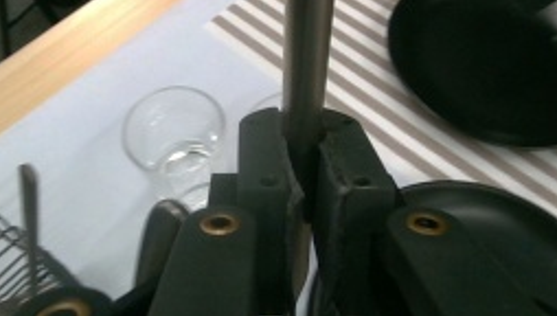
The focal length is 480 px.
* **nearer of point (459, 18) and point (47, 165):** Point (47, 165).
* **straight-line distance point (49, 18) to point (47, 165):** 623 millimetres.
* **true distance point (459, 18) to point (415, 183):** 190 millimetres.
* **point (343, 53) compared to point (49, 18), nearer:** Point (343, 53).
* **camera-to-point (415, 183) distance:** 409 millimetres.
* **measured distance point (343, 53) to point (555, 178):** 215 millimetres.
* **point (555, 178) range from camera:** 414 millimetres.
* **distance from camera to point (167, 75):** 456 millimetres.
